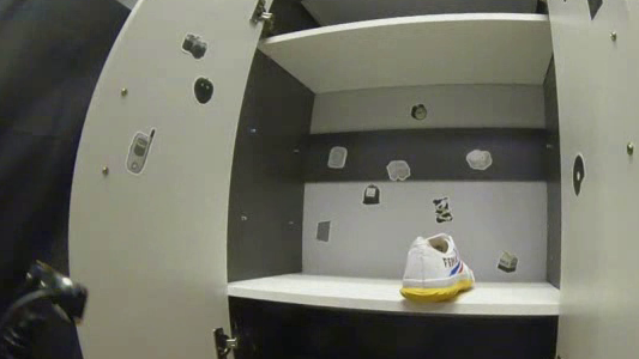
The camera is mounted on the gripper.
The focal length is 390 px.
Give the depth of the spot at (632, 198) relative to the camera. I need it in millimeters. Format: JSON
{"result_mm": 175}
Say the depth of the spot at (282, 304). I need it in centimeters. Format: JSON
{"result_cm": 70}
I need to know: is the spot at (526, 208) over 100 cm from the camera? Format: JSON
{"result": false}
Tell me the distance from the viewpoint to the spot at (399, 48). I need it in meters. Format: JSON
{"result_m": 0.65}
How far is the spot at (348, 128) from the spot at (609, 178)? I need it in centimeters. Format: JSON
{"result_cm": 66}
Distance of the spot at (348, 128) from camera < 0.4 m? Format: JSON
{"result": false}
